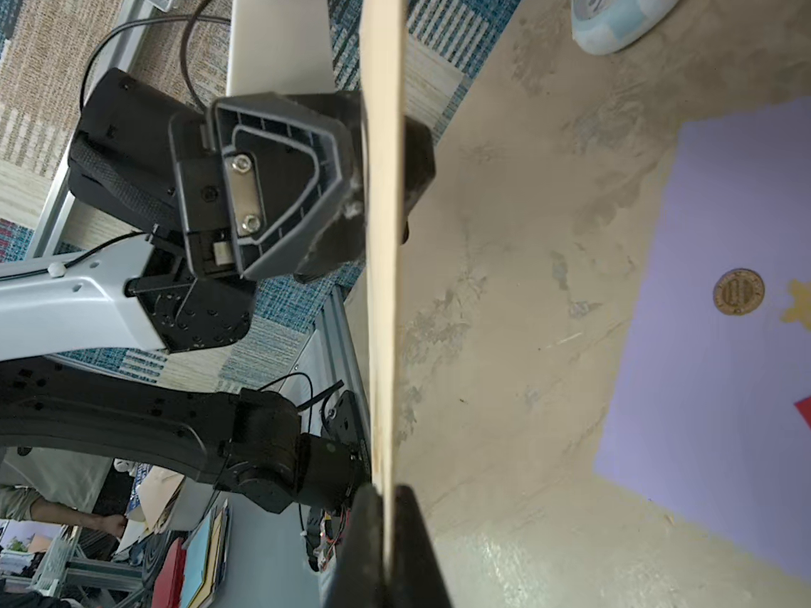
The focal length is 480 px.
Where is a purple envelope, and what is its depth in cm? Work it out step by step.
Position in the image: (778, 189)
Endpoints: (705, 527), (783, 104)
Span in the image = √((783 − 705)² + (527 − 104)²) = 430 px
True span ≈ 21.9 cm
Depth = focal length × true span ÷ span in the image = 480 × 21.9 ÷ 430 = 24.4 cm
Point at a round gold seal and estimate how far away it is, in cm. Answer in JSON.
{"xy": [740, 290], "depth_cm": 25.7}
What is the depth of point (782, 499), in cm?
21.2
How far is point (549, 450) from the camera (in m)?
0.32
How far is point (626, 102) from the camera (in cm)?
38.2
